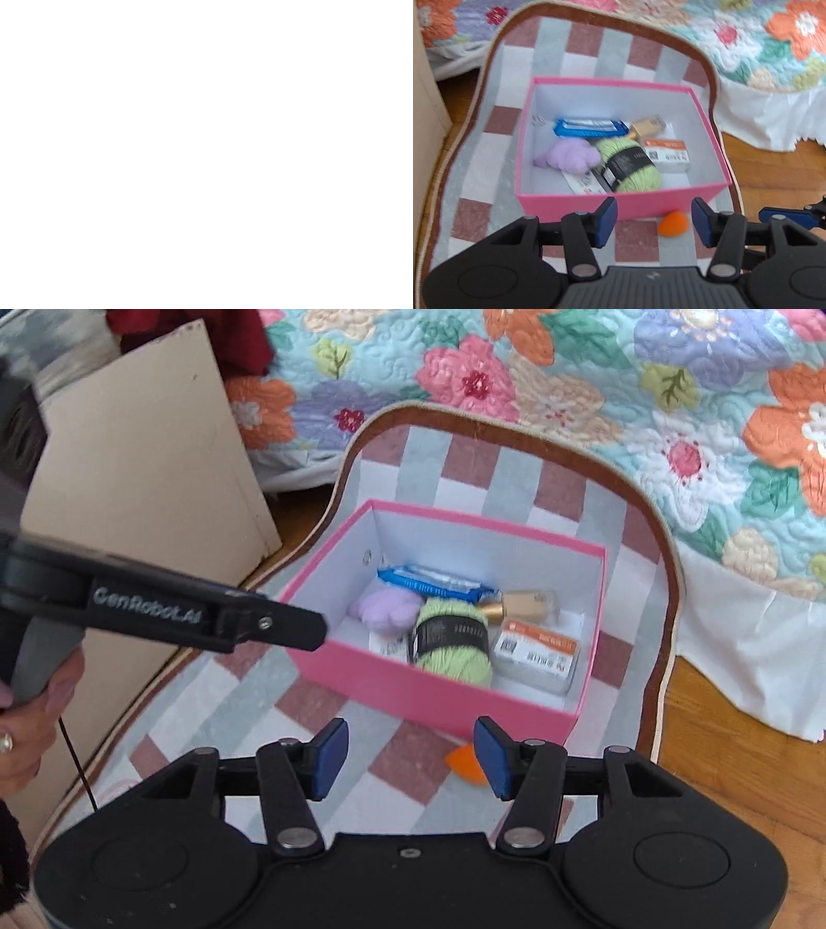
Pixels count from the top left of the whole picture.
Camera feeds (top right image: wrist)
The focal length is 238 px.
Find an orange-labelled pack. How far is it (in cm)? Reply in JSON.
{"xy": [668, 154], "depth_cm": 42.0}
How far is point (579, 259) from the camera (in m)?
0.066
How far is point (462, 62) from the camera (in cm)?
33.6
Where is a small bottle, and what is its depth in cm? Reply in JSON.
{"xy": [648, 128], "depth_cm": 44.4}
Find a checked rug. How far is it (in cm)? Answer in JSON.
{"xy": [476, 173], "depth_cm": 31.9}
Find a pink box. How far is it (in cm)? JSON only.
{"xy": [574, 202], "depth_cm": 26.2}
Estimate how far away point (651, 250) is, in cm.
34.5
